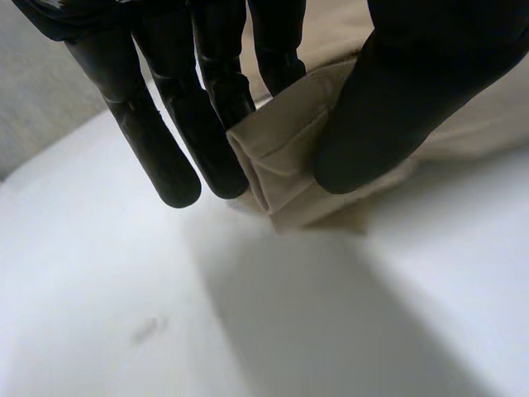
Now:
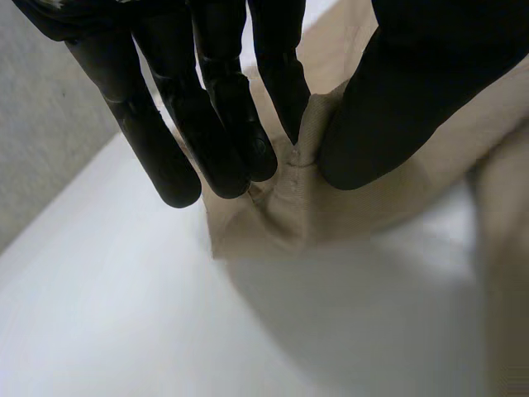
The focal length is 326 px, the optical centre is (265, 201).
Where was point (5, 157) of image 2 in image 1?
[60, 74]
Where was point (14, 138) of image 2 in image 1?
[70, 59]
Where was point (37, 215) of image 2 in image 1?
[74, 130]
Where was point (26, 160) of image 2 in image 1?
[76, 80]
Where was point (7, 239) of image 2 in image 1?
[45, 143]
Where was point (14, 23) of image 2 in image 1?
out of view
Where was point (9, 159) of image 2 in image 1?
[62, 76]
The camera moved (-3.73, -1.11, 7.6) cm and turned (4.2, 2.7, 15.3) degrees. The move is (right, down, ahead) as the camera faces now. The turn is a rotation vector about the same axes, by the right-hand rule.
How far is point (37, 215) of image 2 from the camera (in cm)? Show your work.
In image 1: (74, 130)
Lens distortion: small
Without the rotation = (74, 130) rotated by (-4.2, -2.7, -15.3) degrees = (45, 209)
Shift in x = 45 - 37 = 8 px, too small to triangulate
Depth by eye ~ 54.9 cm
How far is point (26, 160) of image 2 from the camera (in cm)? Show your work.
In image 1: (76, 80)
Lens distortion: small
Without the rotation = (76, 80) rotated by (-4.2, -2.7, -15.3) degrees = (36, 159)
Shift in x = 36 - 26 = 10 px
Pixels from centre = 36 - 265 = -229 px
Depth = (focal length * move right - pixels from centre * move ahead) / shift = (326 * (-3.73) - (-229) * 7.6) / 10 = (-1215.98 - (-1740.4)) / 10 = 524.42 / 10 = 52.4 cm
